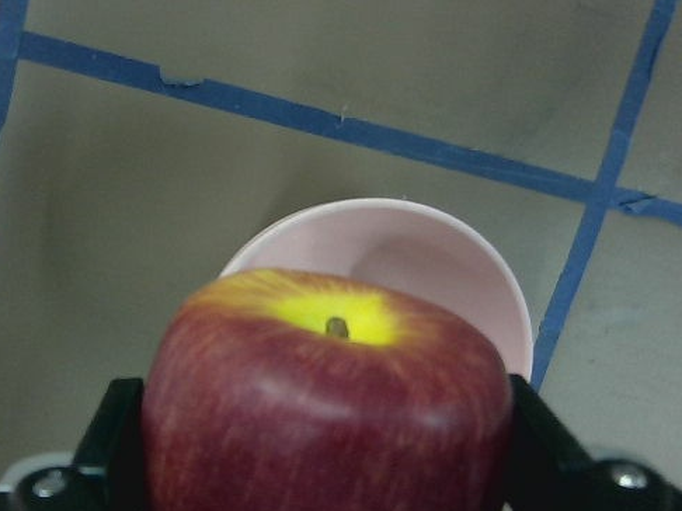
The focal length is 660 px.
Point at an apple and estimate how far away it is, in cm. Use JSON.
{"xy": [326, 421], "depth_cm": 10.4}
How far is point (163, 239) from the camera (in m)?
0.253
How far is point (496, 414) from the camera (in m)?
0.116
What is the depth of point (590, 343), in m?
0.290
